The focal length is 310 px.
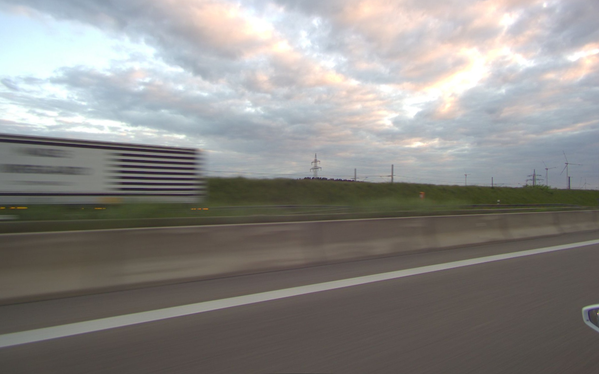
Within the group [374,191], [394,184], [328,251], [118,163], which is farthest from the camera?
[394,184]

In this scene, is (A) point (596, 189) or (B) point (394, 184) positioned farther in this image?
(A) point (596, 189)

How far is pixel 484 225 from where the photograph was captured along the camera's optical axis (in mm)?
9072

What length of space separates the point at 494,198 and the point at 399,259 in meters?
50.9

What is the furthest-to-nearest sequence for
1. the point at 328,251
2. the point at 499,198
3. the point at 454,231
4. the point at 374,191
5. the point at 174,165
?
the point at 499,198 > the point at 374,191 > the point at 174,165 > the point at 454,231 > the point at 328,251

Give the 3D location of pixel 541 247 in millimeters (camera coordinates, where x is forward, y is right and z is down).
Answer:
(8442, 6690, 1608)

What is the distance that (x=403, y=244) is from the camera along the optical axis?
23.8ft

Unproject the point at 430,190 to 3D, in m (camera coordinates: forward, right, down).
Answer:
(44.27, 18.92, 0.48)

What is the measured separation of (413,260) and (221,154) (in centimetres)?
1325

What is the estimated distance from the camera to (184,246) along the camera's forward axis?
4948 mm

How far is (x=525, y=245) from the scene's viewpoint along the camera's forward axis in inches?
344

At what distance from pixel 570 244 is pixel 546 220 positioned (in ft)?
7.02

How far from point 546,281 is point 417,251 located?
8.45 ft

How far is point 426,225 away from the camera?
7.84 metres

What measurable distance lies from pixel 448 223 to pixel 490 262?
1817 mm

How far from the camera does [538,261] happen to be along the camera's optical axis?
263 inches

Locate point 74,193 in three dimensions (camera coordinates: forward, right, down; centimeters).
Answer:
(1409, -1025, 30)

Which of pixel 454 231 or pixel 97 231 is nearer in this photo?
pixel 97 231

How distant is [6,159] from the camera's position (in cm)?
1299

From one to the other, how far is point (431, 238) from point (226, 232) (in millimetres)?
5263

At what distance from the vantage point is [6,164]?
12999 millimetres

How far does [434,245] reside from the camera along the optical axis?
768 centimetres

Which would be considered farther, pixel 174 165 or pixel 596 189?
pixel 596 189
